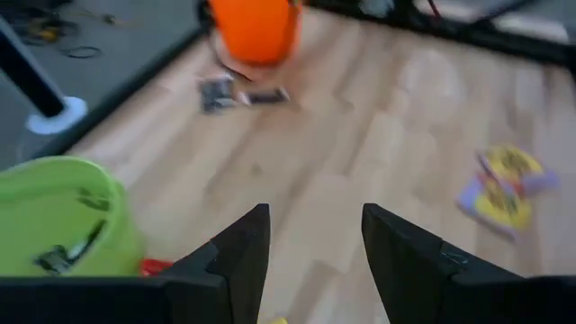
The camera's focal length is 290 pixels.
Question: How far is the lime green bucket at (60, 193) from me, looking through this camera?
Answer: 0.329 m

Question: Should the hand be moved left or right to match up with the lime green bucket?
Answer: left

